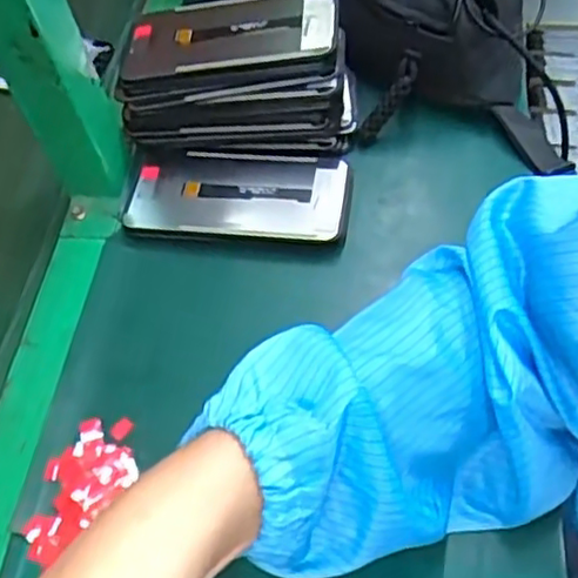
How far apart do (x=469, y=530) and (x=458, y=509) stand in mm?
12

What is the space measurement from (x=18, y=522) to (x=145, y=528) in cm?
20.3

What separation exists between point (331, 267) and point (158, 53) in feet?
0.652

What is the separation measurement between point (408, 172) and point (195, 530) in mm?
346

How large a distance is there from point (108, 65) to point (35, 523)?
0.407 m

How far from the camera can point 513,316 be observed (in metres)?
0.340

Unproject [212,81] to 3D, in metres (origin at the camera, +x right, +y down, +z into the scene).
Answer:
(-0.054, -0.146, 0.512)

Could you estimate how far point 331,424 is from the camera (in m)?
0.278

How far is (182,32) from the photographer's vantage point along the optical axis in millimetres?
527

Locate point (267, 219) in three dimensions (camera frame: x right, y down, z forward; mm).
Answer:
(-15, -49, 507)

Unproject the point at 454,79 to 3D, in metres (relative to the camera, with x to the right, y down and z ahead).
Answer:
(0.124, -0.158, 0.537)

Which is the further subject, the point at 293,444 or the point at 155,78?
the point at 155,78

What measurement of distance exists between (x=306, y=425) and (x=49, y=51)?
28.6cm

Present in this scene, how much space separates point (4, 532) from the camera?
43.6cm

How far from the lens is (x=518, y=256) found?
372 mm

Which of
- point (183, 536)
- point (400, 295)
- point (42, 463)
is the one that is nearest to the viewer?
point (183, 536)

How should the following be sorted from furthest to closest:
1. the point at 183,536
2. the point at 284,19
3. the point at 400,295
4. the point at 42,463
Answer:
the point at 284,19 → the point at 42,463 → the point at 400,295 → the point at 183,536

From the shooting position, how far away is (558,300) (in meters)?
0.330

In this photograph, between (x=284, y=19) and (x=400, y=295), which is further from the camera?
(x=284, y=19)

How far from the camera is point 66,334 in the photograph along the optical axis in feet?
1.648

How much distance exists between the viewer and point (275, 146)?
1.808ft

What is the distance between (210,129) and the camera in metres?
0.540

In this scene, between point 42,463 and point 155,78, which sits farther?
point 155,78
